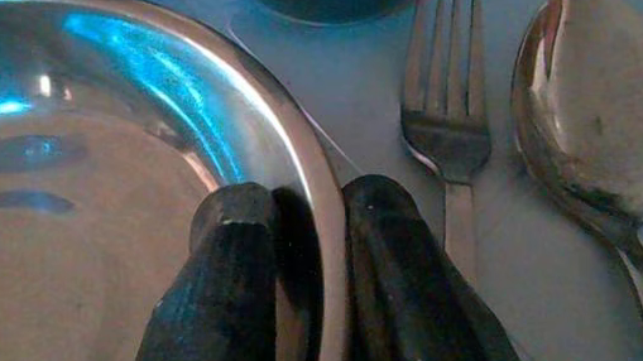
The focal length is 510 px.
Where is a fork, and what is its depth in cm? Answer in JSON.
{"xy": [445, 124], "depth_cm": 12.6}
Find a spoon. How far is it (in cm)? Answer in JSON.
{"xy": [590, 71], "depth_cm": 12.1}
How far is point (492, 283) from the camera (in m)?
0.104
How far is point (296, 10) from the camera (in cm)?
14.4
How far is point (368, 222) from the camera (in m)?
0.079
